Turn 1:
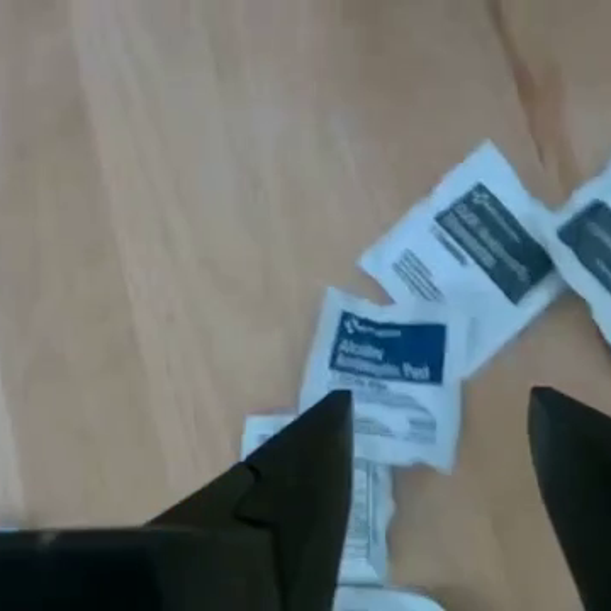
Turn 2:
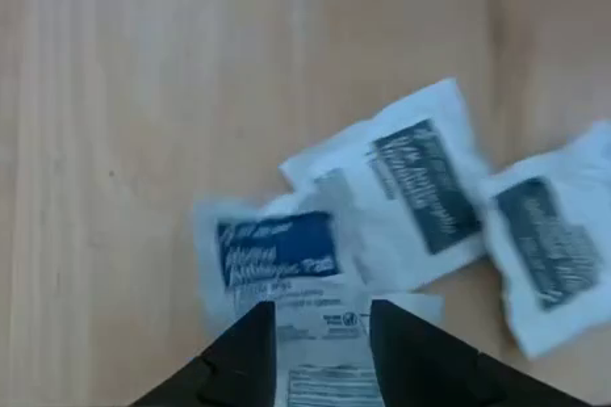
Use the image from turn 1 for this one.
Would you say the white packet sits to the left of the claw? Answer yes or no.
No.
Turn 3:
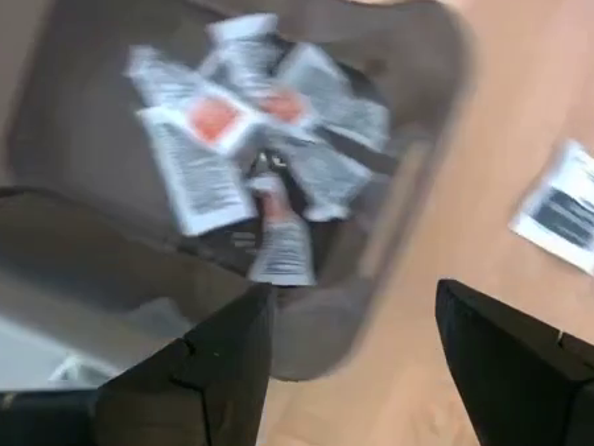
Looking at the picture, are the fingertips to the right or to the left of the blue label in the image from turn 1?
Right.
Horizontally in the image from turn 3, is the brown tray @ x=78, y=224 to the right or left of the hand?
Left.
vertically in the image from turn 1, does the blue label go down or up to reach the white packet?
Up.
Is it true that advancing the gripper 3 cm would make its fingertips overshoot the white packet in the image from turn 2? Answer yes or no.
Yes.
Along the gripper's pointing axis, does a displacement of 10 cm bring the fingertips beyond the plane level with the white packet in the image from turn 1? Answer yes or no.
Yes.
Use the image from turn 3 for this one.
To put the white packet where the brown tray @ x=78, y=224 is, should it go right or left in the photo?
Left.
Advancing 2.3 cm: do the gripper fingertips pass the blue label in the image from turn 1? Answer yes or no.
No.
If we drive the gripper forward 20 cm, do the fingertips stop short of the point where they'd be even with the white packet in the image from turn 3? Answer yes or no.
No.
